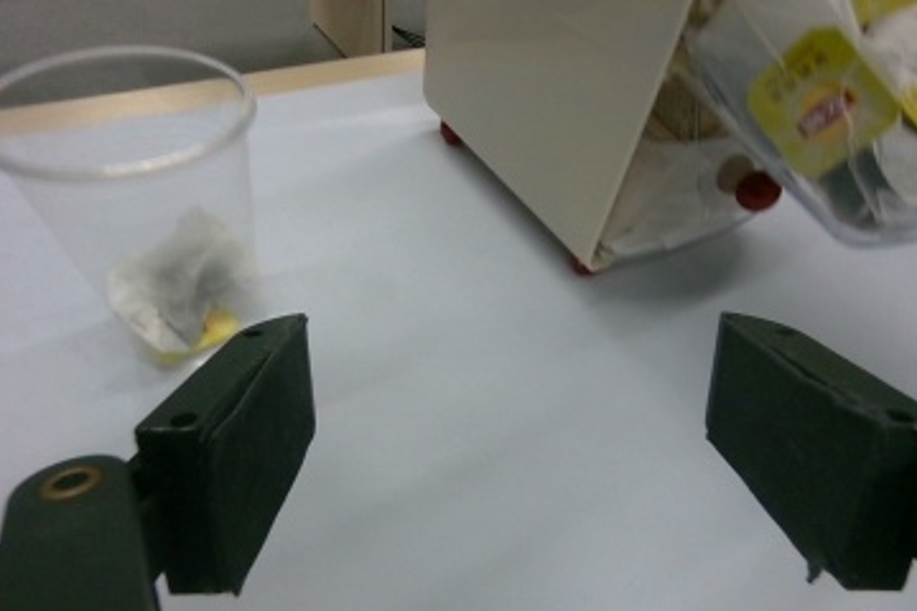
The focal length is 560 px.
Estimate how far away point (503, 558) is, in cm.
17.3
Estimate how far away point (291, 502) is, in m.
0.18
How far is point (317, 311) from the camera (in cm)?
23.0
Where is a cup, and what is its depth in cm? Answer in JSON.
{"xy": [110, 126], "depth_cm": 17.6}
